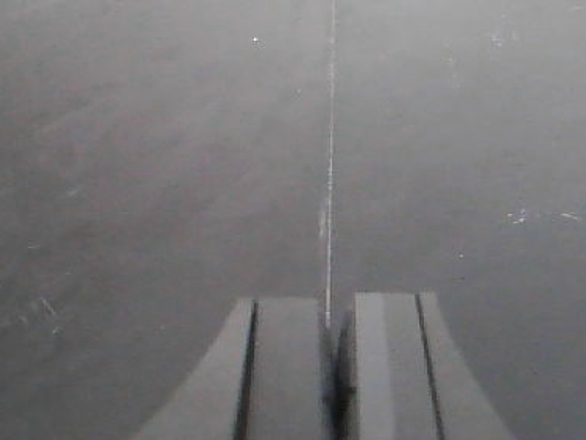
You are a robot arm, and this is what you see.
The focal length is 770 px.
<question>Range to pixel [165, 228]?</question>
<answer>0.356 m</answer>
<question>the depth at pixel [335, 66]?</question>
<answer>0.443 m</answer>
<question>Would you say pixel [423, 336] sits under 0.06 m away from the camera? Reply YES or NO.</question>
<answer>NO</answer>
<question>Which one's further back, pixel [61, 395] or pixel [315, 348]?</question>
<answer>Pixel [61, 395]</answer>
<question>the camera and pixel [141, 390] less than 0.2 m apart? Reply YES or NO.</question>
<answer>NO</answer>
